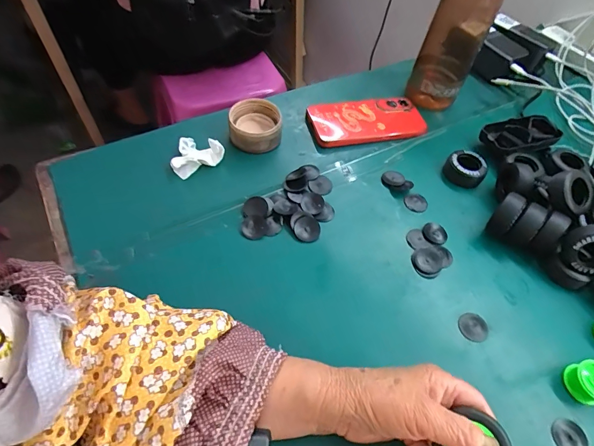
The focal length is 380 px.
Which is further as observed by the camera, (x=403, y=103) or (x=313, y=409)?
(x=403, y=103)

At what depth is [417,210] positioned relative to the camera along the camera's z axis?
449 mm

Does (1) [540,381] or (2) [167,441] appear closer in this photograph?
(2) [167,441]

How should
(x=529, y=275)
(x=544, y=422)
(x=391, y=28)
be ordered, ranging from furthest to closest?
(x=391, y=28), (x=529, y=275), (x=544, y=422)

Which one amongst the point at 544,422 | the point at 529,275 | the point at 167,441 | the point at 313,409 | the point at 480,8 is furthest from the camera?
the point at 480,8

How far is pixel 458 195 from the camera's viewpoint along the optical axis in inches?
18.56

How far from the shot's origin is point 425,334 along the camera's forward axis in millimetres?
358

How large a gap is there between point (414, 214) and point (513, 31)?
1.416ft

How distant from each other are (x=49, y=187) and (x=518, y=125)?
592 mm

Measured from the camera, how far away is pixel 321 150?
49.4cm

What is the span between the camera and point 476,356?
353 millimetres

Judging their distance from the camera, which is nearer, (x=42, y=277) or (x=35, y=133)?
(x=42, y=277)

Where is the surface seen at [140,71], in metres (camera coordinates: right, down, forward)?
(-0.432, -0.418, 1.043)

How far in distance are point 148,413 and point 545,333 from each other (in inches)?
14.41

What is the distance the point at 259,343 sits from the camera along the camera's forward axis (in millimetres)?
291

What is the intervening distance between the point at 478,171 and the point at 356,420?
1.115ft

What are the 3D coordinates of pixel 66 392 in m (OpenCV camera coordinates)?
(-0.127, 0.093, 0.208)

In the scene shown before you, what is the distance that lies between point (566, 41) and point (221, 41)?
64.9cm

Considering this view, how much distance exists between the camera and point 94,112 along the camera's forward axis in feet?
4.38

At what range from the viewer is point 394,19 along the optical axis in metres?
1.11

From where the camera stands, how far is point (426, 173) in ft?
1.59

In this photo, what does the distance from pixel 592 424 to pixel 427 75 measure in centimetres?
45.5

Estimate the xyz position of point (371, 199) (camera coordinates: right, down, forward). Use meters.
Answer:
(0.090, -0.029, 0.458)
